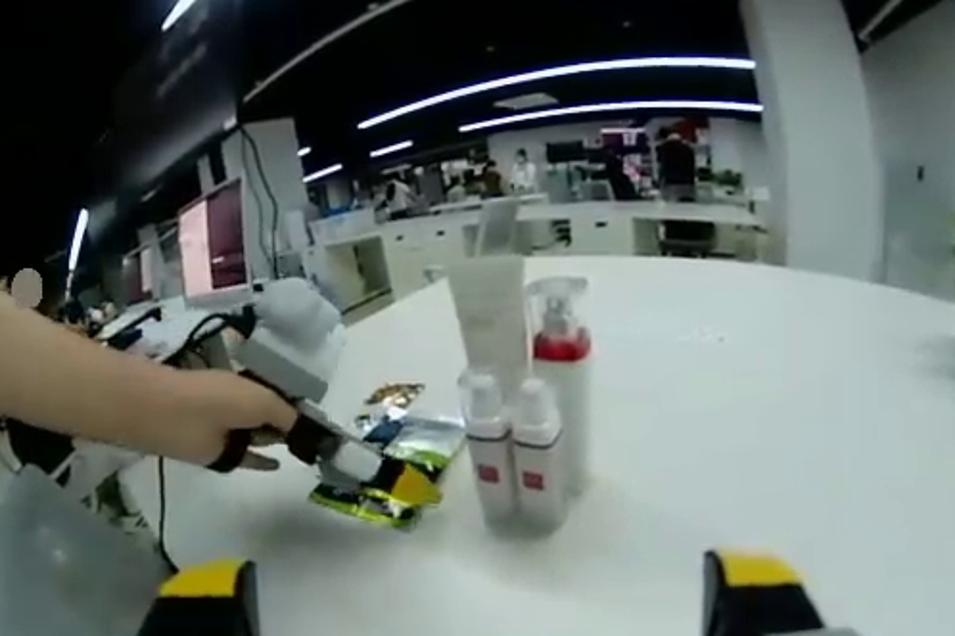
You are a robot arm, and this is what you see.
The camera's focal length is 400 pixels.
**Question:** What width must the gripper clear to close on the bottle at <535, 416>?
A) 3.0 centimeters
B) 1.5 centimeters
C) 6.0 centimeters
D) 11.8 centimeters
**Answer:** A

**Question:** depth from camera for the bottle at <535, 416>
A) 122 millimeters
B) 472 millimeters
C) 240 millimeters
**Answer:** C

